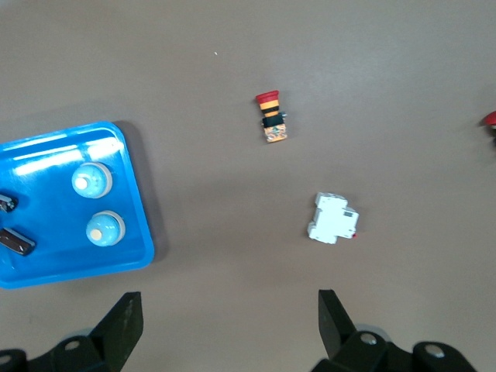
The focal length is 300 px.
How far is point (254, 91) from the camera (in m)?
0.491
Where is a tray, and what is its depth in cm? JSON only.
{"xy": [39, 164], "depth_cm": 54.5}
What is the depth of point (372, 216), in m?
0.515
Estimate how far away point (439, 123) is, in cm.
47.6
